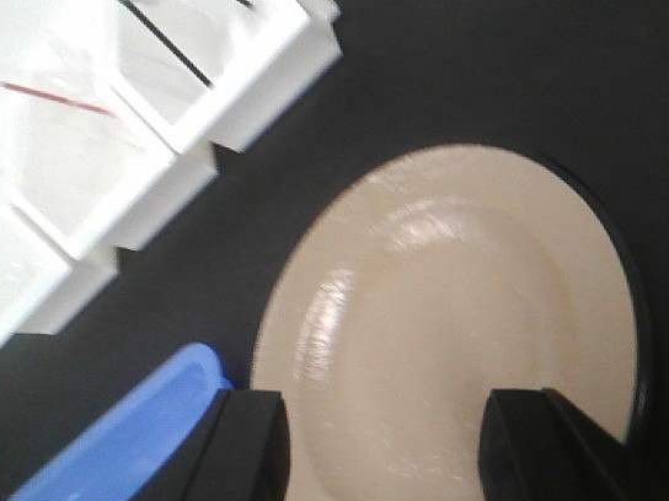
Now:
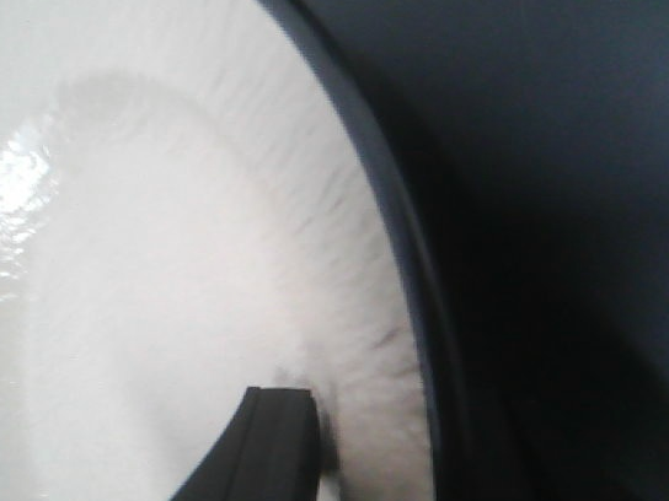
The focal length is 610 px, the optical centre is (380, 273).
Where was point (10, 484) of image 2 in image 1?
[306, 390]
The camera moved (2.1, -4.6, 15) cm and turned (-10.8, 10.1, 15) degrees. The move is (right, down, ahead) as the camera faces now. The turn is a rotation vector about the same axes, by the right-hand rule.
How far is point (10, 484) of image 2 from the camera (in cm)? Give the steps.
Same point in image 1: (306, 390)
Lens distortion: small
Corrected for the turn = (306, 390) rotated by (10.8, -10.1, -15) degrees = (216, 306)
Parallax in x = 216 - 10 = 206 px
Pixels from centre = 216 - 380 = -164 px
Depth = (focal length * move right - pixels from centre * move ahead) / parallax = (610 * 2.1 - (-164) * 15) / 206 = (1281 - (-2460)) / 206 = 3741 / 206 = 18.2 cm
